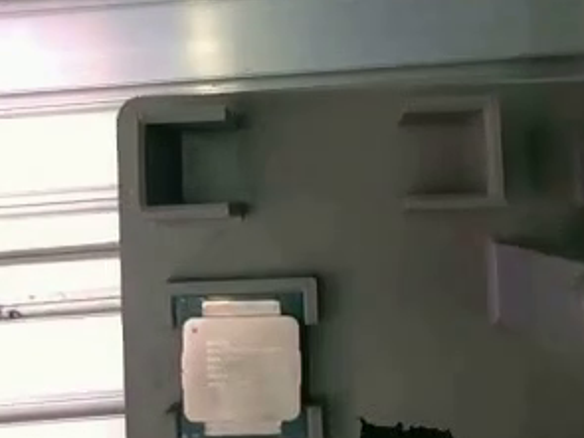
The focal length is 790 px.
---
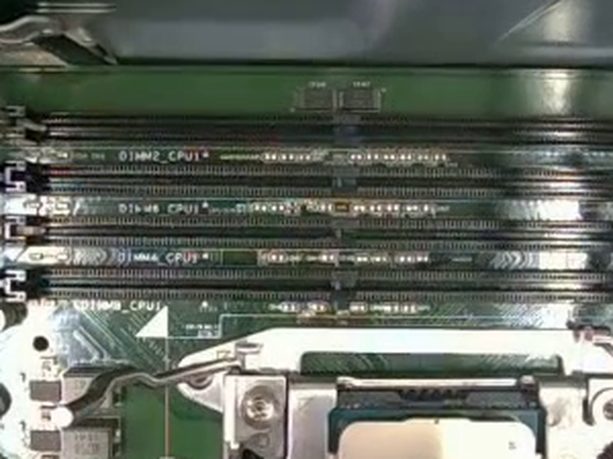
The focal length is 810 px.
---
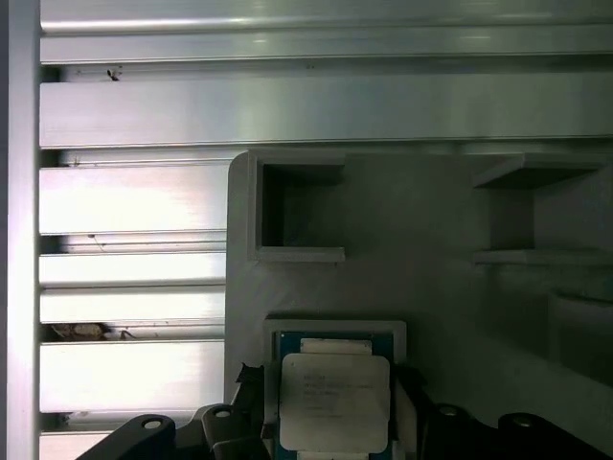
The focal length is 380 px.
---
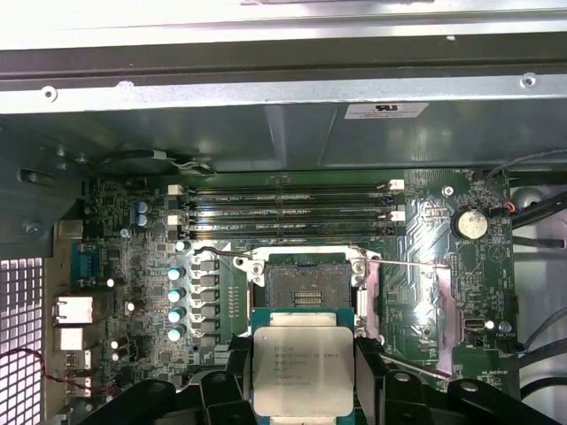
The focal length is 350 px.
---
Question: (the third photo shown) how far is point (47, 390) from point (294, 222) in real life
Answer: Approx. 5.3 inches

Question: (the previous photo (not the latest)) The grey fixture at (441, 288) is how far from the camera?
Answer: Approx. 6.4 inches

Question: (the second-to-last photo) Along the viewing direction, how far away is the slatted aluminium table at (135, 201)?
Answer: Approx. 6.7 inches

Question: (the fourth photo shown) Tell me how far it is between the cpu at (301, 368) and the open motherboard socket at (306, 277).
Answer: Approx. 3.8 inches

